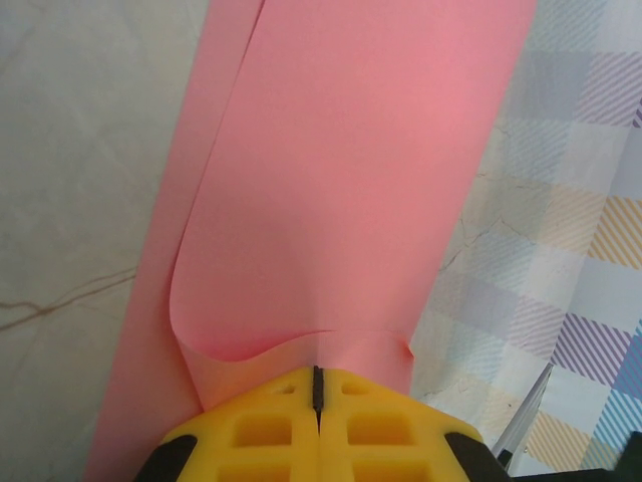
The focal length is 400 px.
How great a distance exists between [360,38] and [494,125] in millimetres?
81

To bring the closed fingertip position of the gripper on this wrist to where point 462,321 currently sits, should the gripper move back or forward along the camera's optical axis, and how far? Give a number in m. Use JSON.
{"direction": "forward", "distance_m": 0.082}

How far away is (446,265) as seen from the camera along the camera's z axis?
140 mm

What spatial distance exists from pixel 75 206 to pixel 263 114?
0.099 feet

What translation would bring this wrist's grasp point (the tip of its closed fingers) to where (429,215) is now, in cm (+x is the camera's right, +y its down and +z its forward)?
(3.3, -4.3, 2.5)

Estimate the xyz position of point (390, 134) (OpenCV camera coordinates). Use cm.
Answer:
(1.7, -2.5, 9.0)

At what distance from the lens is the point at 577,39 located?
0.180 m

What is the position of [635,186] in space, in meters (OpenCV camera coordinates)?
(0.410, -0.072, 0.499)

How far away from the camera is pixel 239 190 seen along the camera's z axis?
0.063 meters

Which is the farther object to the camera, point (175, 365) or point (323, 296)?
point (323, 296)

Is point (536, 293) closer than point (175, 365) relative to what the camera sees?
No

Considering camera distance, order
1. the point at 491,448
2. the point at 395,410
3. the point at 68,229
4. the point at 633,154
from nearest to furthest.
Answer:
the point at 68,229
the point at 395,410
the point at 491,448
the point at 633,154

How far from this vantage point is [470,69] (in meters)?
0.110

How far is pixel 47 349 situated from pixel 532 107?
179mm

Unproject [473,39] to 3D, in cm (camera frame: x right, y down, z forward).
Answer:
(4.3, -5.5, 10.6)

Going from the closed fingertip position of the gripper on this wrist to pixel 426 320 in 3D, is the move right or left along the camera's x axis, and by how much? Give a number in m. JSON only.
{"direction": "right", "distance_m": 0.039}

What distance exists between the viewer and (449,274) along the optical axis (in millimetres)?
145

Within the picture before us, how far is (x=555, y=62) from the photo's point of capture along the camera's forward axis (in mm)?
165

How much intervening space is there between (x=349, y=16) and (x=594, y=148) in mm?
316

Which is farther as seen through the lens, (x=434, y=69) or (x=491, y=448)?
(x=491, y=448)

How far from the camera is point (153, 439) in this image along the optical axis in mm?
65

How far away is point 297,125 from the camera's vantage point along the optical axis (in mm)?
68

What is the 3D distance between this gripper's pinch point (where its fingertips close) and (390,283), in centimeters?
3.6

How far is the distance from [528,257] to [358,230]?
0.615 ft

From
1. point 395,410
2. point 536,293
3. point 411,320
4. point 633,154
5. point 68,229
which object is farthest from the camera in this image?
point 633,154

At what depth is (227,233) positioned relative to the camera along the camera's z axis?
0.210 ft

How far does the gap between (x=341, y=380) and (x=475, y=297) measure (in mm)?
118
